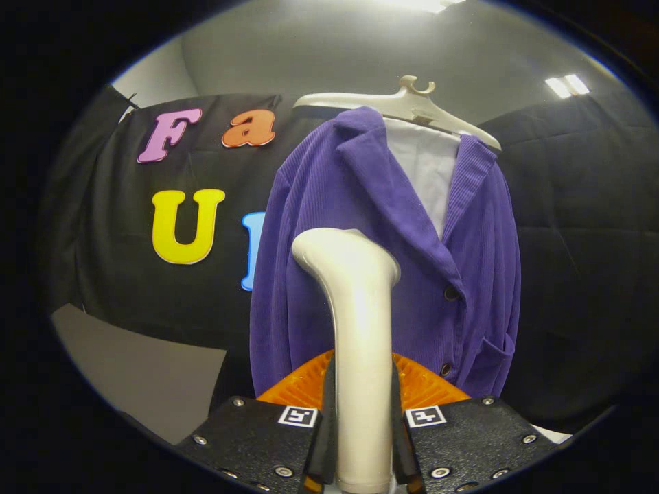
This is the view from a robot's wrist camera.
When the patch pocket at (494, 357) and the garment steamer at (356, 330) are compared by camera distance, the farther is the patch pocket.
From where the picture was taken, the white shirt at (428, 171) is about 27 cm away.
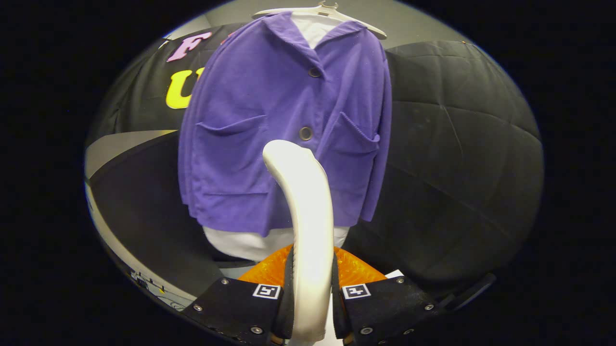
When the point at (436, 121) and the point at (230, 222) are compared by camera distance, the farther is the point at (436, 121).
From where the picture was taken, the purple buttoned fabric jacket at (269, 129) is about 23 cm away.
